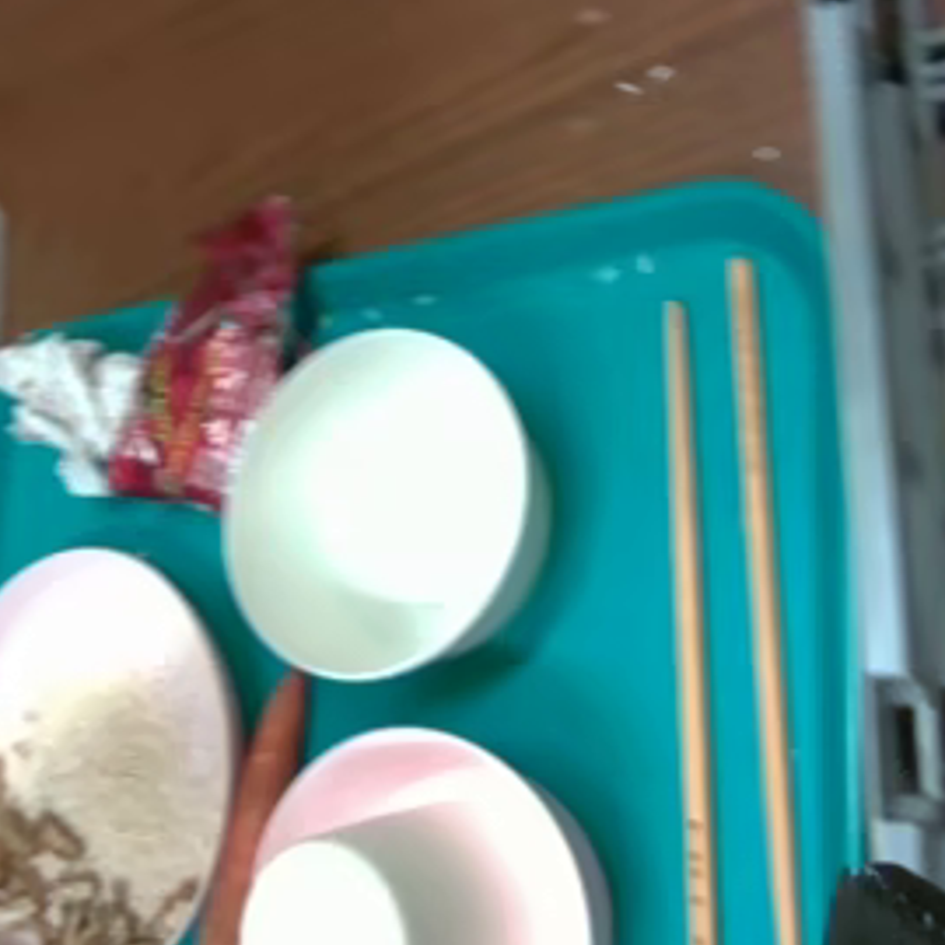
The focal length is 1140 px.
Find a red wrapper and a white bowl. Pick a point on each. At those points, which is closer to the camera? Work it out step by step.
Red wrapper: pixel (222, 341), depth ~ 46.8 cm
White bowl: pixel (393, 505), depth ~ 41.4 cm
Depths: 41.4 < 46.8
Closer to the camera: white bowl
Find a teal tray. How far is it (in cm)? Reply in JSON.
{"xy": [540, 288], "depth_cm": 41.6}
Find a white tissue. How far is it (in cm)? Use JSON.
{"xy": [75, 386], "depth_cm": 49.2}
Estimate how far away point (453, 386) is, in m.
0.377
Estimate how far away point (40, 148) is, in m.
0.616
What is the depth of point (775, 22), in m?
0.389
